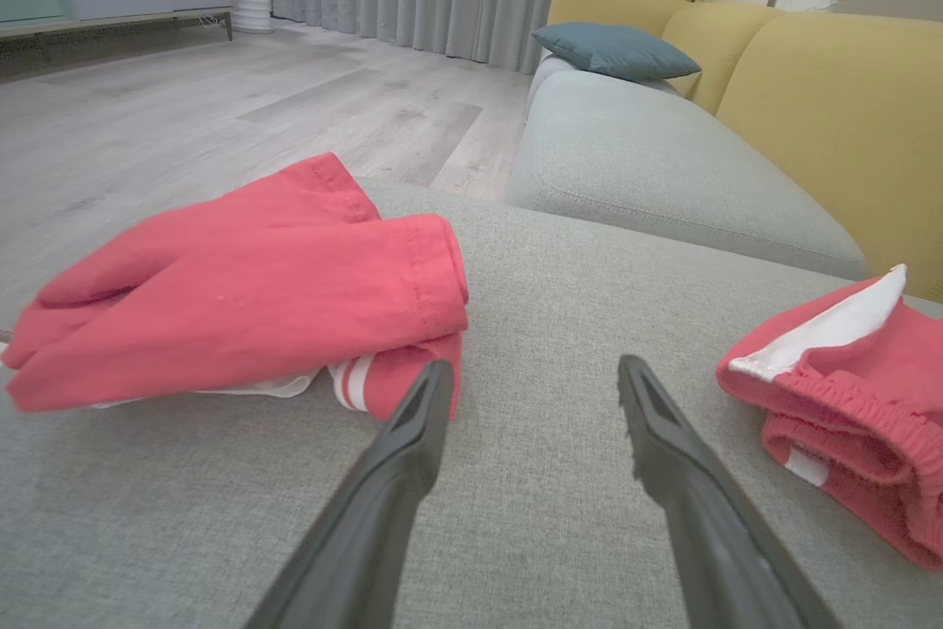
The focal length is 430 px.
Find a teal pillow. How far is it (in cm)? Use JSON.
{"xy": [608, 49], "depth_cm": 144.4}
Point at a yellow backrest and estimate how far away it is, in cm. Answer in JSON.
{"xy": [918, 119], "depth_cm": 64.9}
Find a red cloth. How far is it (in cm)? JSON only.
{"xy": [263, 285], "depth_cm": 16.3}
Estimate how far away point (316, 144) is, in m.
1.374
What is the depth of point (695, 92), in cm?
160.4
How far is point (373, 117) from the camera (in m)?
1.706
